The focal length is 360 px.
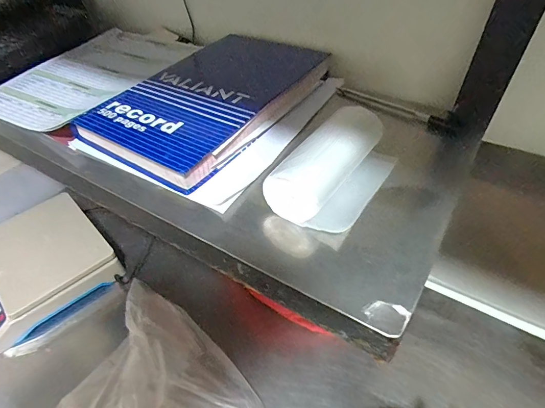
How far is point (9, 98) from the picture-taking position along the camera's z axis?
465 mm

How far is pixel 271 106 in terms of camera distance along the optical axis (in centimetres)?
41.7

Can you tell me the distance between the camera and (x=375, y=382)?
51.1cm

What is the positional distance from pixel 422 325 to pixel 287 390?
22.1 cm

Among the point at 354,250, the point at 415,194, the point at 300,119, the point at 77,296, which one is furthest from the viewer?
the point at 77,296

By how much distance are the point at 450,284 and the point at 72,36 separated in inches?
27.67

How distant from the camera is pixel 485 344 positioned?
1.834 feet

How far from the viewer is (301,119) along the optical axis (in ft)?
1.443

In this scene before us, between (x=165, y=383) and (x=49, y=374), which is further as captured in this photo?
(x=49, y=374)

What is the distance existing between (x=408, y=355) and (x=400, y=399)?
62mm

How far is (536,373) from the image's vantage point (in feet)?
1.760

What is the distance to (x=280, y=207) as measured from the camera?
0.303 m

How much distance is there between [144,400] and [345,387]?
0.270 metres

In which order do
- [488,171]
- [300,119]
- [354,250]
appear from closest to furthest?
1. [354,250]
2. [300,119]
3. [488,171]

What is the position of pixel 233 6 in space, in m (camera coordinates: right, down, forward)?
(-0.069, -0.341, 0.627)

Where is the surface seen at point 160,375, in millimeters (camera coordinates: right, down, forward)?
(-151, 230, 477)

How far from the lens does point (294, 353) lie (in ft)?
1.813

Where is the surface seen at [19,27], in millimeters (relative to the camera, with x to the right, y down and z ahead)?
(-356, -248, 484)

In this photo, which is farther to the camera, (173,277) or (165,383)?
(173,277)

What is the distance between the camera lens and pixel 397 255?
29.6 centimetres

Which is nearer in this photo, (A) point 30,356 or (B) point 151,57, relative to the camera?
(B) point 151,57

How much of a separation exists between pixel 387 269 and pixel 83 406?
442mm

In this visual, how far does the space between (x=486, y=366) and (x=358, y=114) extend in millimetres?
423
